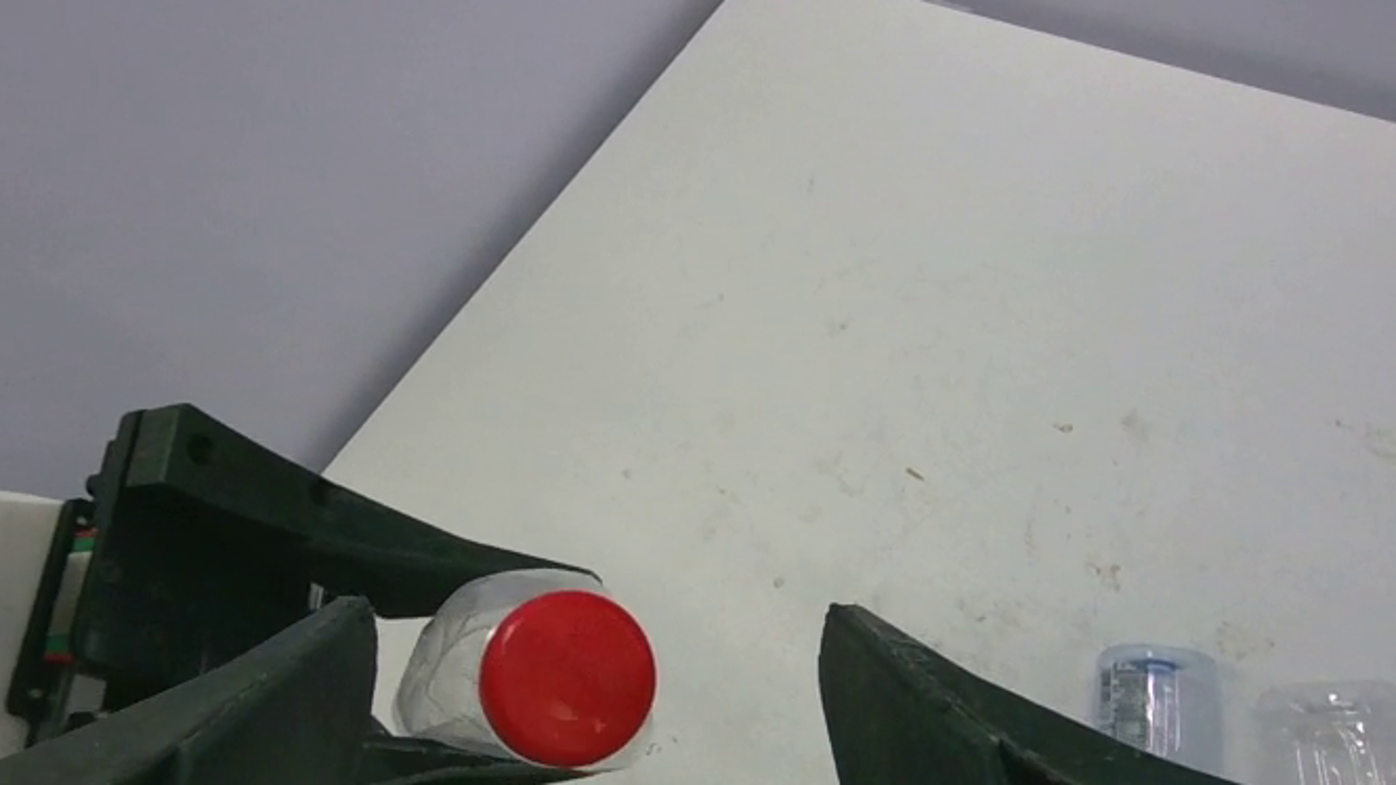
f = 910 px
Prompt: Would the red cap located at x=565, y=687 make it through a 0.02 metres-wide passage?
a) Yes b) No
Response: b

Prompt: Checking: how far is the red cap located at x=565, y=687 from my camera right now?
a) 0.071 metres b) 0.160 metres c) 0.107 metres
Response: b

